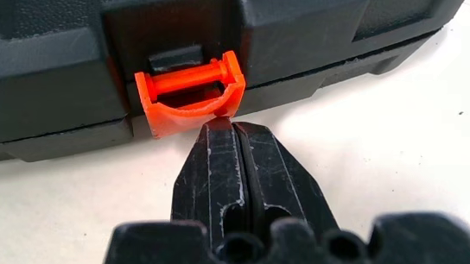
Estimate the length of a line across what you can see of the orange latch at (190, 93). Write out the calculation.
Physical size ≈ 2.8 cm
Edge pixels: (142, 106), (244, 79)
Size in pixels = √((244 - 142)² + (106 - 79)²) = 106 px
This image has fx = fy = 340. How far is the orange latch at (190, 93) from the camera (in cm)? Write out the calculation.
Depth = focal length · physical size / size in pixels = 340 · 2.8 / 106 = 9.0 cm
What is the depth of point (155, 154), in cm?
13.1
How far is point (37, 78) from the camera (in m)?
0.08
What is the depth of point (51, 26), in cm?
7.8
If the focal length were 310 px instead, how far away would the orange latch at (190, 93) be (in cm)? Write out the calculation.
Depth = focal length · physical size / size in pixels = 310 · 2.8 / 106 = 8.2 cm
